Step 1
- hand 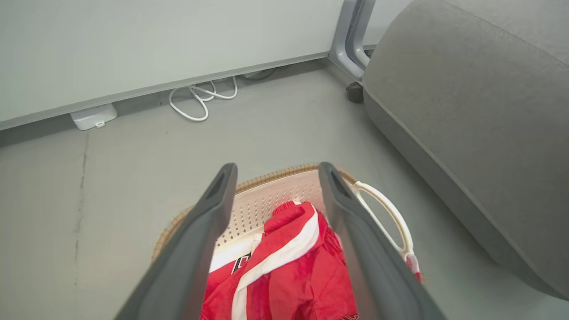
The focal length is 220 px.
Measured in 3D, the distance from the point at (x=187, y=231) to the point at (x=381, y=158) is 57 centimeters.
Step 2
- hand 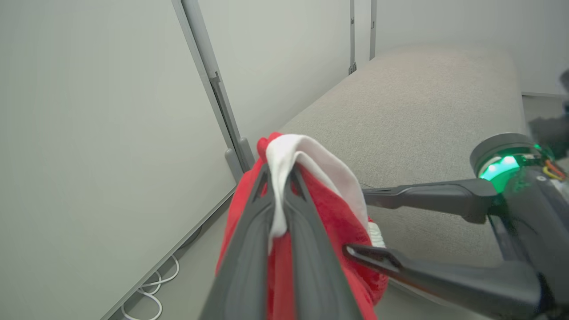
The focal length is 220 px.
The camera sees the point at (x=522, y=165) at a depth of 12 centimeters.
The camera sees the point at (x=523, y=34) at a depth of 86 centimeters.
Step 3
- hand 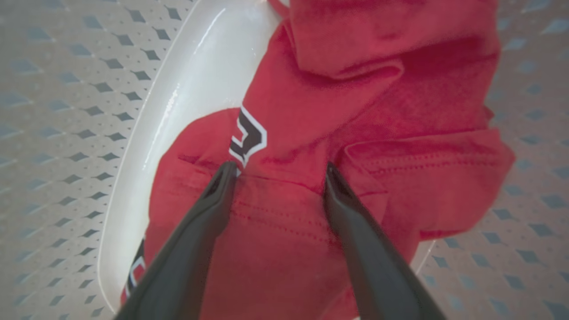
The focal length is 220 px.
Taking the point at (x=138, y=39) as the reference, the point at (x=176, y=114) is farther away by 3 centimeters.
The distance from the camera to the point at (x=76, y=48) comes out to 9 centimeters.
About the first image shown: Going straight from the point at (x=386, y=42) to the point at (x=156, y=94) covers 61 centimeters.
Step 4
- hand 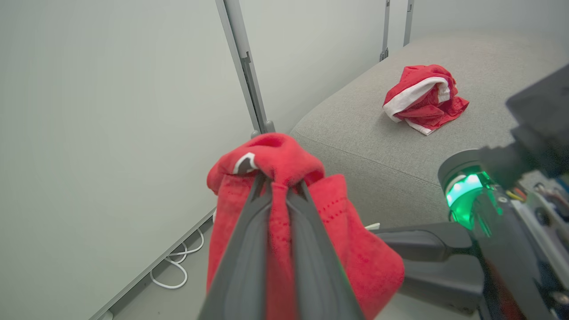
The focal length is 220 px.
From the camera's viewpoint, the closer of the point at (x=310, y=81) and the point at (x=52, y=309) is the point at (x=52, y=309).
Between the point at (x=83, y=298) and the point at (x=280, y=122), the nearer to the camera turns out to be the point at (x=83, y=298).
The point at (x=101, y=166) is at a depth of 48 centimeters.
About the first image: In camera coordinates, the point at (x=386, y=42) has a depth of 46 centimeters.
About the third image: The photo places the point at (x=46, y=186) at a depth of 10 centimeters.
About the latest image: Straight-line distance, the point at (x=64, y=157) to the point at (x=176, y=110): 25 centimeters.
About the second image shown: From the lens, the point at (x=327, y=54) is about 119 centimeters away.
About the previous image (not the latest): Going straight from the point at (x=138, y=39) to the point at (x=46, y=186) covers 9 centimeters.
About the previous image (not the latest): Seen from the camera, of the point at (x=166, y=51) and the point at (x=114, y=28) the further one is the point at (x=166, y=51).
